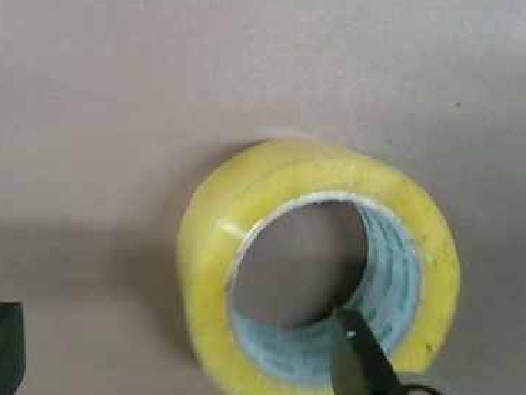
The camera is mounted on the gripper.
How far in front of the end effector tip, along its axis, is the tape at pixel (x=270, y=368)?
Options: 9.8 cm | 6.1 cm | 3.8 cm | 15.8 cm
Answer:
3.8 cm
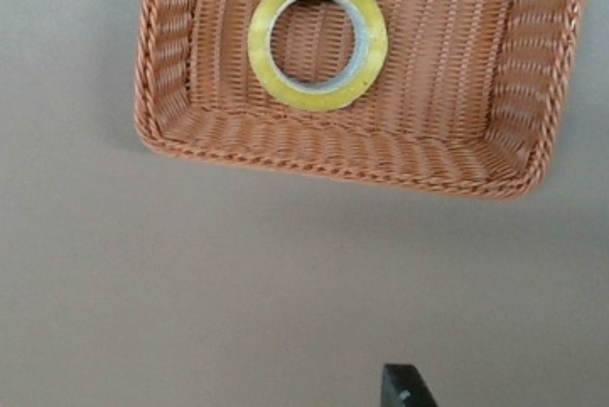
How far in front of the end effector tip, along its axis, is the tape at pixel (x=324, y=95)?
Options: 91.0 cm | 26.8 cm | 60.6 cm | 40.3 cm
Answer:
40.3 cm
